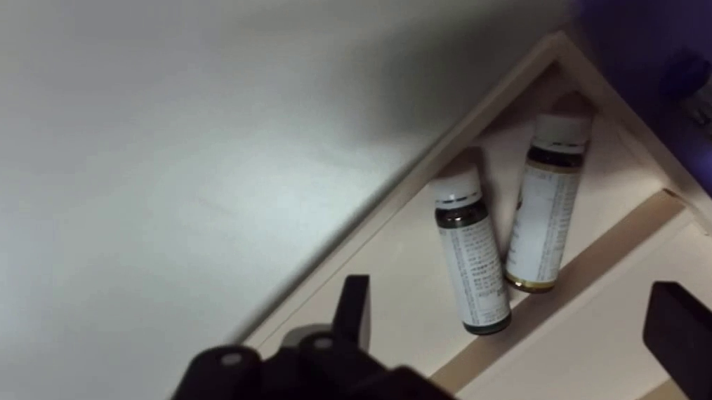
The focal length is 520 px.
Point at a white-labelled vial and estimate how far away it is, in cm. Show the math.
Position in the image: (478, 271)
Edge pixels: (452, 177), (491, 333)
Span in pixels = √((491 - 452)² + (333 - 177)²) = 161 px
Physical span ≈ 7.3 cm
Distance from the camera = focal length · physical span / span in pixels = 520 · 7.3 / 161 = 23.6 cm
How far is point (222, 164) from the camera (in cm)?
23.7
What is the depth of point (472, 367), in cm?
25.1
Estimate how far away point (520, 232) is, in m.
0.225
